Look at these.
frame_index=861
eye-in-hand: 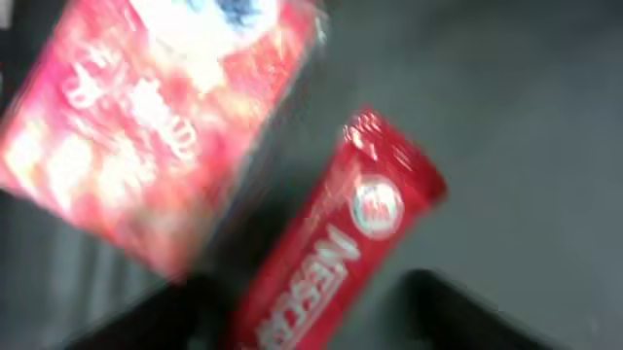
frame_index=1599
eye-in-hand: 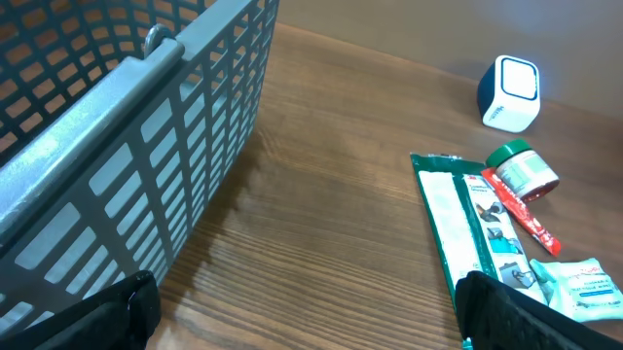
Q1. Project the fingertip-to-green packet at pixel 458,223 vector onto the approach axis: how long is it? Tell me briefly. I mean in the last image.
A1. 29.8 cm along the approach axis.

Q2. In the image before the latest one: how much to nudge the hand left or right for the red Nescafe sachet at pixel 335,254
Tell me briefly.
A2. Estimate: 0.6 cm to the right.

